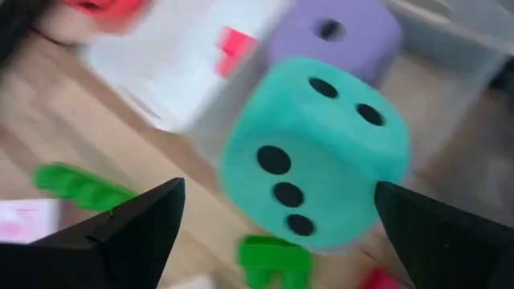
Query: Which side edge of the image, left or right, would the purple die at <343, 32> reach first if pushed sideways along the shortest route out?
Result: right
Query: If the true camera distance of the teal dotted die at <318, 141> were mistakenly recorded as the distance of the purple die at <343, 32>, would the recorded value for the purple die at <343, 32> be too high or too low?
Result: too low
